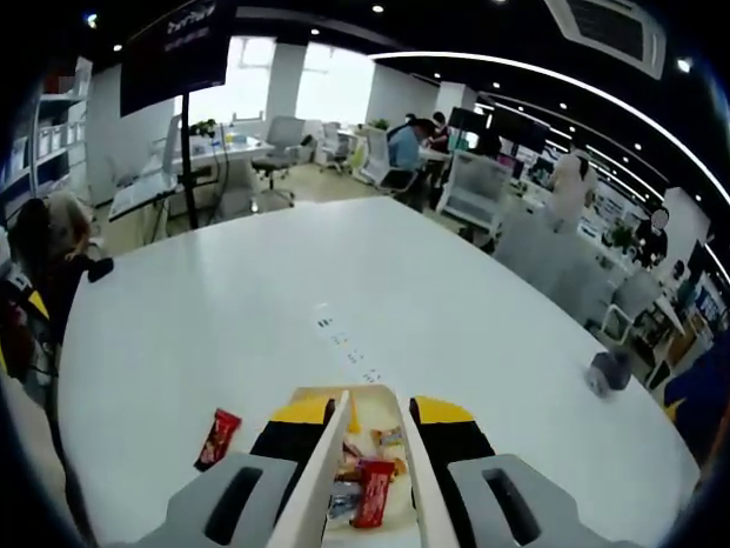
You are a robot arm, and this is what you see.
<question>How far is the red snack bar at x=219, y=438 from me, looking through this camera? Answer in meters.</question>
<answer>0.22</answer>
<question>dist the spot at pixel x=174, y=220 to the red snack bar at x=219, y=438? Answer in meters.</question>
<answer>2.88</answer>
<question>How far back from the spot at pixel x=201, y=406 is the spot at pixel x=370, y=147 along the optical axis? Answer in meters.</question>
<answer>2.03</answer>
